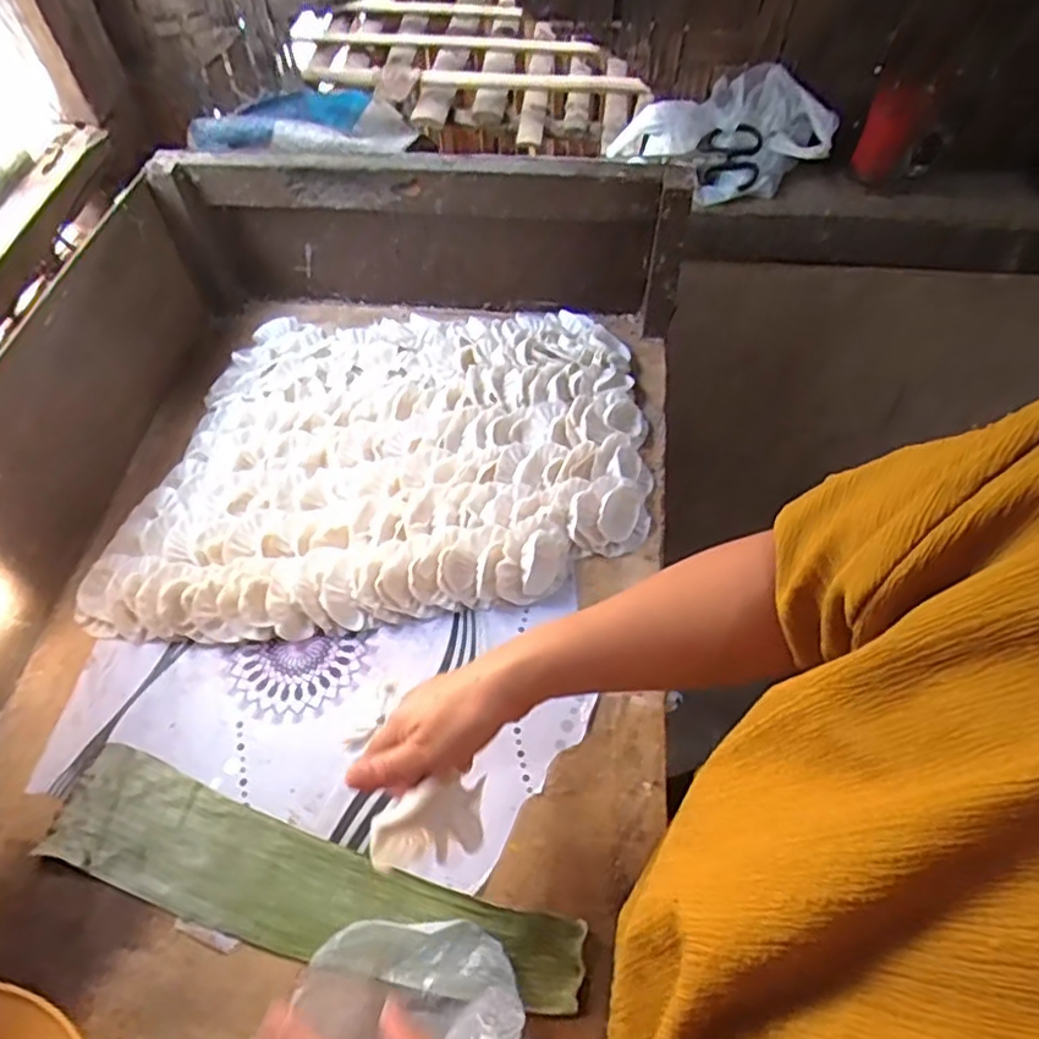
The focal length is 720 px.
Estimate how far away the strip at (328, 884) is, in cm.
51.5
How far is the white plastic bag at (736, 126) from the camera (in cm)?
80.7
